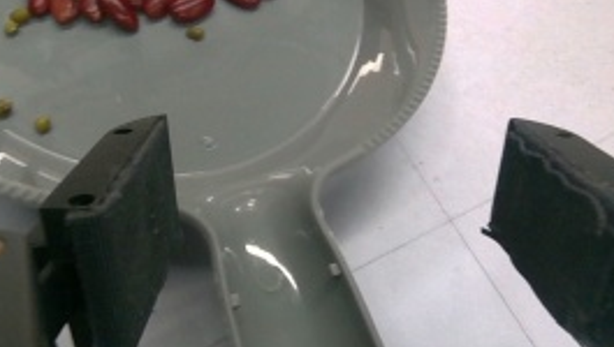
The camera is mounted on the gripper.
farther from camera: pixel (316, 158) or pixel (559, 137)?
pixel (316, 158)
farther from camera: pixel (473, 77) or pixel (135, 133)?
pixel (473, 77)
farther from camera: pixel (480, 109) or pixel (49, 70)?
pixel (480, 109)
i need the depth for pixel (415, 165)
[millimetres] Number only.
166
